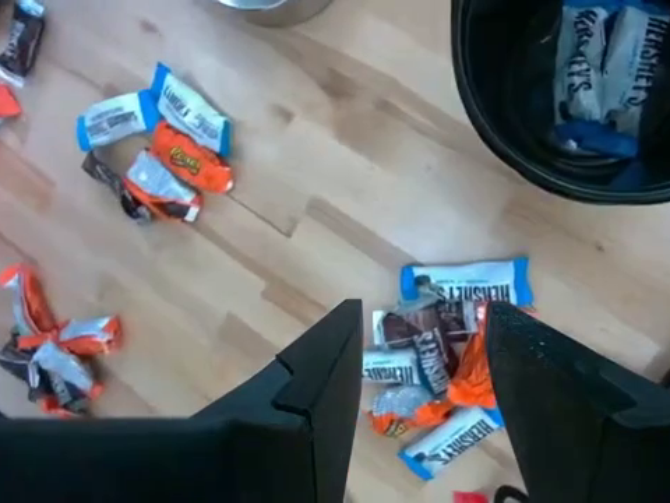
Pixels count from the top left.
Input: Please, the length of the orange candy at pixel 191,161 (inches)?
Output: 3.0 inches
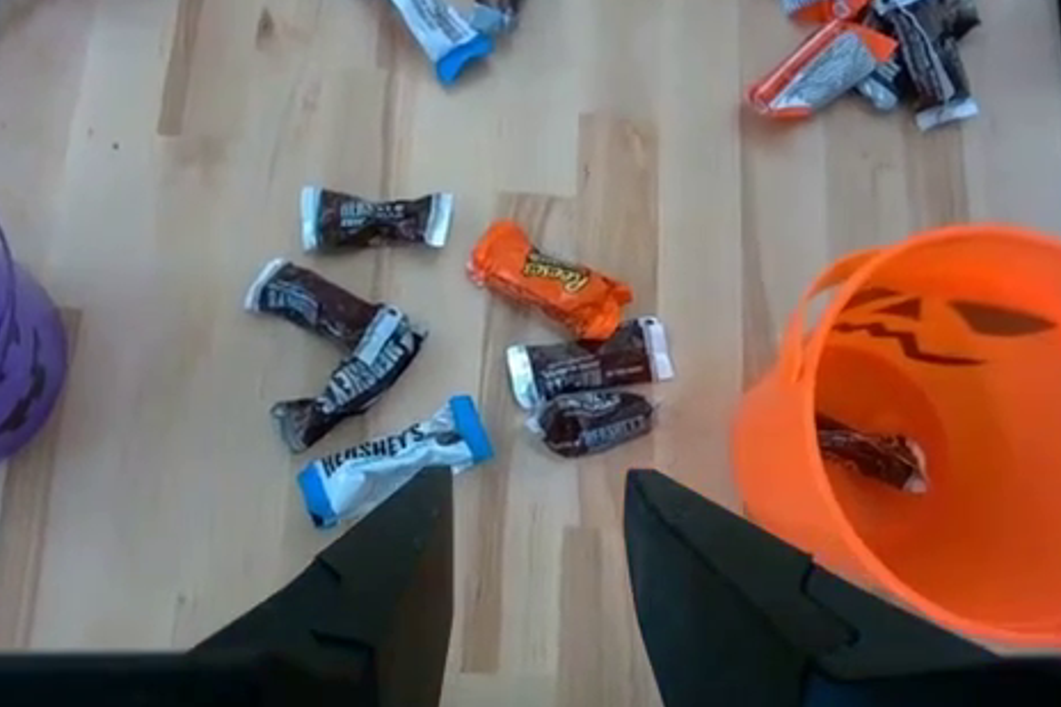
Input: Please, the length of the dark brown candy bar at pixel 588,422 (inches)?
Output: 2.2 inches
